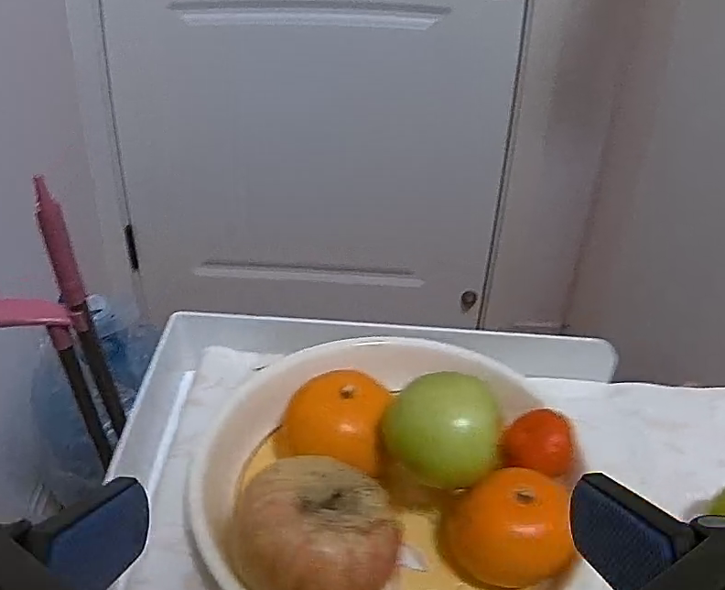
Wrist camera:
**Depth to the spot at pixel (210, 202), please.**
1.36 m

**camera to the spot at pixel (566, 324) distance pls**
1.50 m

**I need to know which of the spot at pixel (531, 23) and the spot at pixel (488, 559) is farther from the camera.**
the spot at pixel (531, 23)

